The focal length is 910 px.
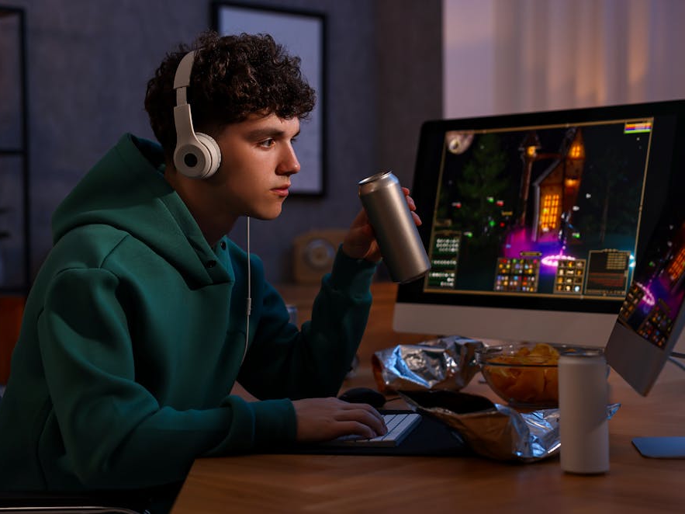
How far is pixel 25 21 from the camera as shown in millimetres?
3333

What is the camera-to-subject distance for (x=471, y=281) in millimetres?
1590

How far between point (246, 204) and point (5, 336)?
7.45 feet

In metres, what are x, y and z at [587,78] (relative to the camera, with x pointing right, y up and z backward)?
(0.81, 0.59, -3.03)

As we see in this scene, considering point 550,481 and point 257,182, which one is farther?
point 257,182

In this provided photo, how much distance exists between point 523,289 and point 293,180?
246 cm

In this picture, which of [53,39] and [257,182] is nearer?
[257,182]

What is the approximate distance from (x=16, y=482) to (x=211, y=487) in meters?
0.36

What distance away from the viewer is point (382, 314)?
10.5 feet

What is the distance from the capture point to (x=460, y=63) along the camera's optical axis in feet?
11.6

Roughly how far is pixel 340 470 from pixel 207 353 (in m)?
0.36

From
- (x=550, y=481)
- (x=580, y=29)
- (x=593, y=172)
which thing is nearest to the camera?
(x=550, y=481)

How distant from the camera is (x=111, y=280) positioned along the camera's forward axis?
1.03 meters

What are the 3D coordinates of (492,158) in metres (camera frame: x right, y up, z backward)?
(0.27, 0.18, -1.63)

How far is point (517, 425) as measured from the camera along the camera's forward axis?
3.09 feet

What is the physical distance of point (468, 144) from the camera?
1.67 metres

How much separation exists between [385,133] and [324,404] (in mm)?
3162

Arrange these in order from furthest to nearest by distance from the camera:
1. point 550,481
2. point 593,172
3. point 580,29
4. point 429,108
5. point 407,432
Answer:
point 429,108 → point 580,29 → point 593,172 → point 407,432 → point 550,481

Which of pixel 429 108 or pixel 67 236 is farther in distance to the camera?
pixel 429 108

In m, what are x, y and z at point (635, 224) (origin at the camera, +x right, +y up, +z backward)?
(0.47, 0.05, -1.45)

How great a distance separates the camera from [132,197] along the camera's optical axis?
1.17 meters

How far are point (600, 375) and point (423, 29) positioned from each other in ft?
10.5

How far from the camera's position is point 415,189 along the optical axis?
1698 mm
